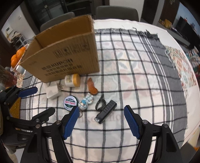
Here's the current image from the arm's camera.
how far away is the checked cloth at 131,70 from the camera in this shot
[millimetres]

Approximately 254 mm

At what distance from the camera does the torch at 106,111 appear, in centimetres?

Approximately 18.8 cm

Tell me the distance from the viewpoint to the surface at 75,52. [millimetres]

Approximately 152 mm

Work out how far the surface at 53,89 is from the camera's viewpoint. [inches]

Approximately 8.8 in

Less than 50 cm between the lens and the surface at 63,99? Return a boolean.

True

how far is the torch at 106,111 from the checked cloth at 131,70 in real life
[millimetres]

Approximately 166 mm

